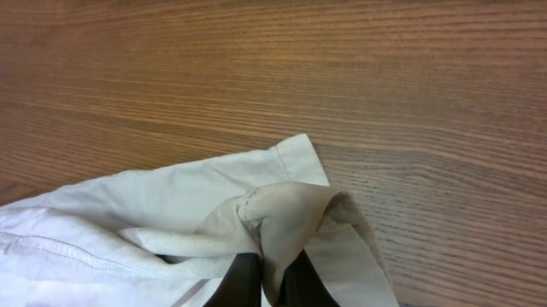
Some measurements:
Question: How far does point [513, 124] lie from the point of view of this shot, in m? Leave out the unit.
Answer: 0.206

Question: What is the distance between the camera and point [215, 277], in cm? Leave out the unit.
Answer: 21.2

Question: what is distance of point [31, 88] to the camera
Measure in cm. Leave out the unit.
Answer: 33.9

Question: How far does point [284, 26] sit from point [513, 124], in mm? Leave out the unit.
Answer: 217

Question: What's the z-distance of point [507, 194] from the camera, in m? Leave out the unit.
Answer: 0.191

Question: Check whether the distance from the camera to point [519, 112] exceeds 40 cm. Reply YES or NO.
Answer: NO

